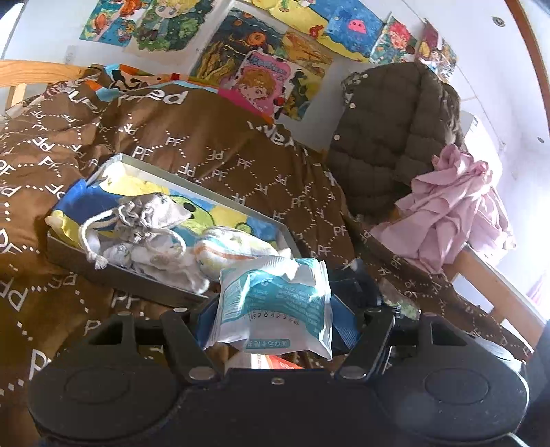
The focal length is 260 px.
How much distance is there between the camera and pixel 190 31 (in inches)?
28.50

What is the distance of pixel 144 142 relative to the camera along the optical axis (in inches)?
16.33

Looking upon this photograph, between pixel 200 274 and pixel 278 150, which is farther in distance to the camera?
pixel 278 150

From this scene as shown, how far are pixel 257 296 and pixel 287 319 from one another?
0.062ft

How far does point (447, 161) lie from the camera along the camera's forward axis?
0.618 m

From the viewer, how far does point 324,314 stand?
0.128 meters

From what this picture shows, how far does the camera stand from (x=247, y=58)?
85.5 centimetres

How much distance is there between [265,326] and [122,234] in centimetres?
18.3

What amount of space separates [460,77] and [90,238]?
202.8 centimetres

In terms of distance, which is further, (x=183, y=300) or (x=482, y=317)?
(x=482, y=317)

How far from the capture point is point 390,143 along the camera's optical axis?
2.525 ft

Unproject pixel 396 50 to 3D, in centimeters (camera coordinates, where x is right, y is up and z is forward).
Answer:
(62.9, 99.4, 98.6)

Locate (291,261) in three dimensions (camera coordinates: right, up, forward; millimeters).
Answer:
(8, -14, 146)

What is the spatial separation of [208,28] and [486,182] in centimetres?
114.5

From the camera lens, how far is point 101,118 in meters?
0.396

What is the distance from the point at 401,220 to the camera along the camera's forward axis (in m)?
0.617

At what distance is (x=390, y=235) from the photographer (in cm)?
62.4

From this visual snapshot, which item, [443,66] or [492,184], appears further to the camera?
[443,66]

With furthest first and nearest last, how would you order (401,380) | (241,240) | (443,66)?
(443,66)
(241,240)
(401,380)

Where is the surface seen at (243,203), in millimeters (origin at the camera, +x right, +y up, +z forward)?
(-69, 68, 515)

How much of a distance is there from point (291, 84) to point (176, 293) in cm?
103.6

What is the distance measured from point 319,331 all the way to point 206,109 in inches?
23.49

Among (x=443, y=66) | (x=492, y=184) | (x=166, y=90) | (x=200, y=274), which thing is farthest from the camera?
(x=443, y=66)
